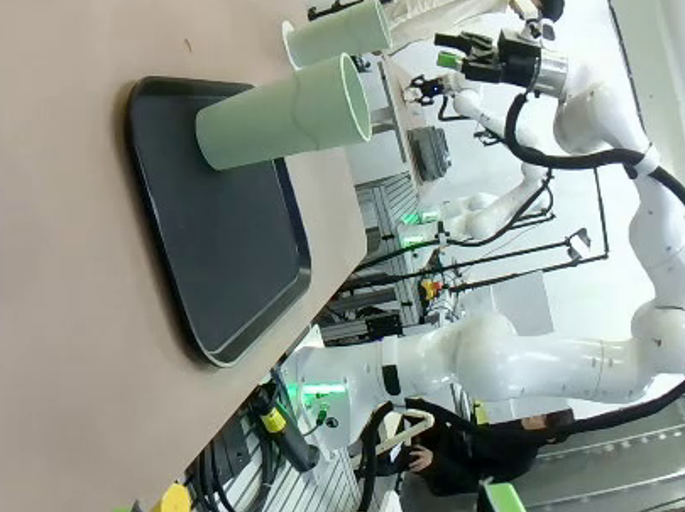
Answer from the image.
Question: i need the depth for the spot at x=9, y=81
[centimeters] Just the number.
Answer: 33.3

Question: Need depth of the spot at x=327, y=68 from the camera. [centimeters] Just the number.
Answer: 53.3

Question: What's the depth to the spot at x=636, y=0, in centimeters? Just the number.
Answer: 348.0

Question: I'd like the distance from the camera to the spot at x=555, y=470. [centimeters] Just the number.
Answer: 377.9

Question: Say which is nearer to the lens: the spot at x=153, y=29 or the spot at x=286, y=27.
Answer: spot at x=153, y=29

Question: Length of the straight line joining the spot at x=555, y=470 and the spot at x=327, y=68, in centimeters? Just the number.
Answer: 389.5

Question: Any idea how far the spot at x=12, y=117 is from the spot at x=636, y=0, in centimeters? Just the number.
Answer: 412.2

